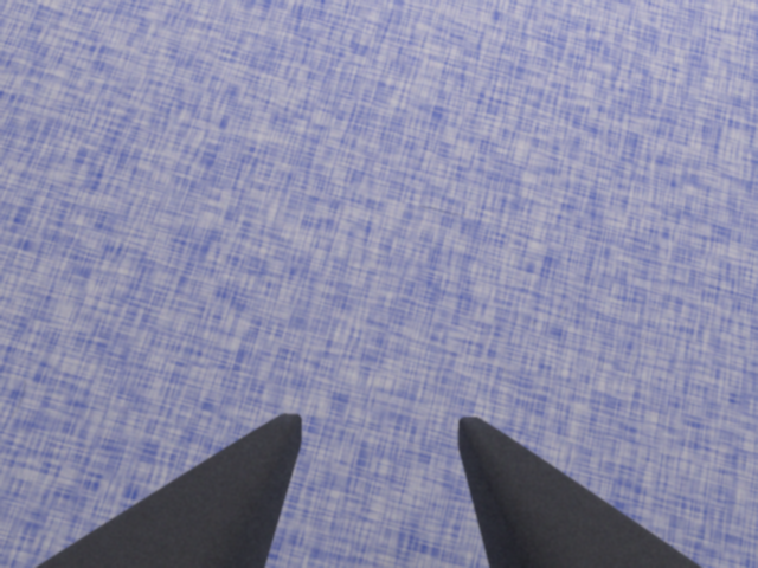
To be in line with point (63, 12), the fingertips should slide 126 mm left.
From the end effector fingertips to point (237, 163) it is 122 mm.
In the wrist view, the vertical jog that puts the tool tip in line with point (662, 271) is 35 mm up.
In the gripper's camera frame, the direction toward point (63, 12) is up.
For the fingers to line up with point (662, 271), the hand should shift 112 mm right.
